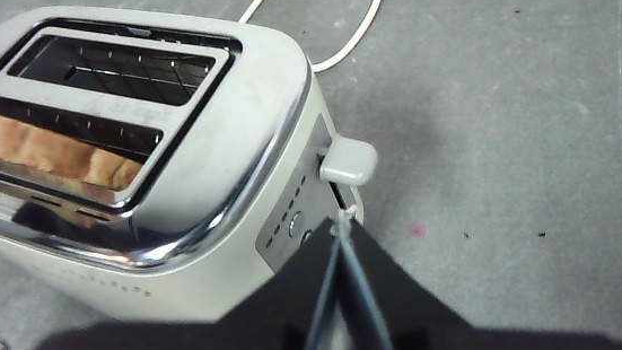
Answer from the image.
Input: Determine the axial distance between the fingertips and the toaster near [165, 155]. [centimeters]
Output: Roughly 10.5 centimeters.
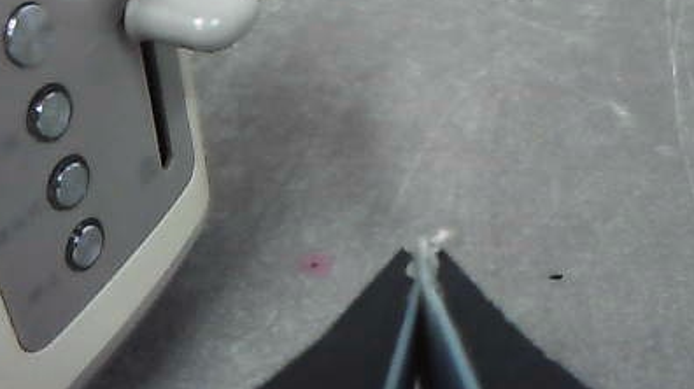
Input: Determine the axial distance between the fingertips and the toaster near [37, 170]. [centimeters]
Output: Roughly 5.2 centimeters.
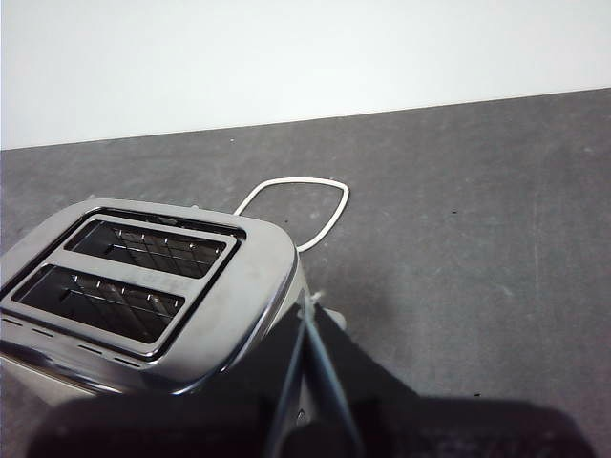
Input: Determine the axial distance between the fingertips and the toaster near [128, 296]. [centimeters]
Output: Roughly 16.3 centimeters.
